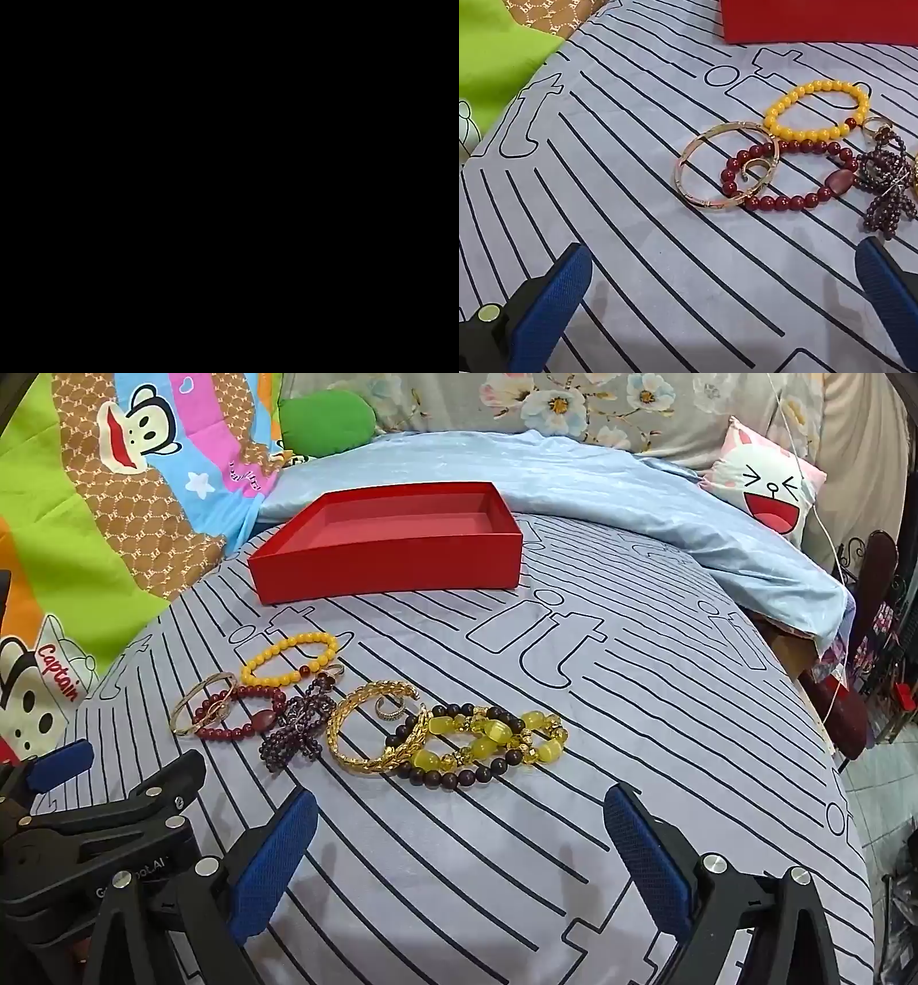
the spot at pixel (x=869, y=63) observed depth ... 8.5 inches
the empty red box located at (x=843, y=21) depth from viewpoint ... 8.6 inches
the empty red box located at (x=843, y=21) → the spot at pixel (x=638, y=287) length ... 9.6 inches
